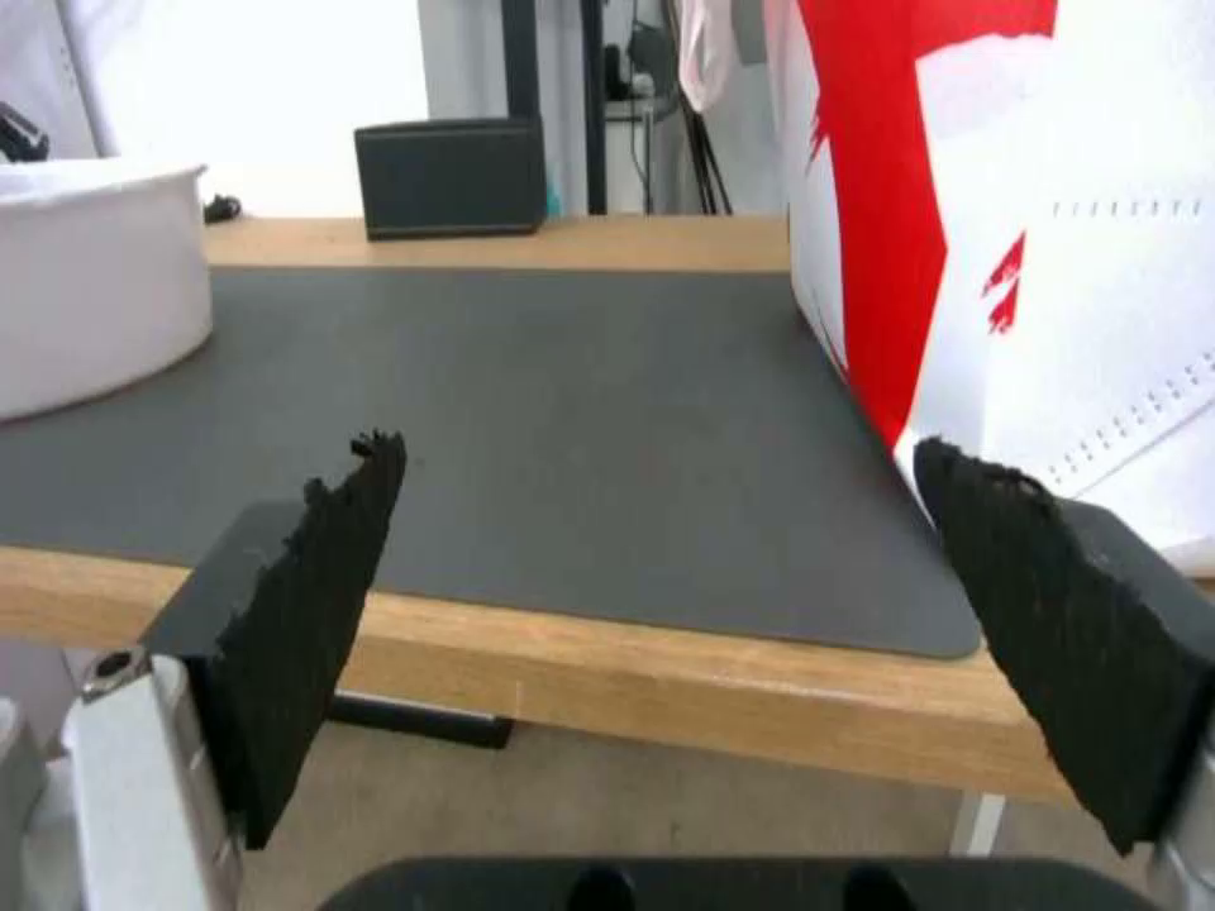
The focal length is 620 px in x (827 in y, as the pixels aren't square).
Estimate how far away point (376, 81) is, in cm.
83.0
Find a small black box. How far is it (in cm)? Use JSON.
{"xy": [441, 179], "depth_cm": 70.2}
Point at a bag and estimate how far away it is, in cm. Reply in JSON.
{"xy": [997, 162], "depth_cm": 18.3}
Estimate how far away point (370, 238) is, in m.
0.733
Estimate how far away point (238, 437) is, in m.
0.328
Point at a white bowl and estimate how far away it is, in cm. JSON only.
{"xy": [103, 261], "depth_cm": 35.0}
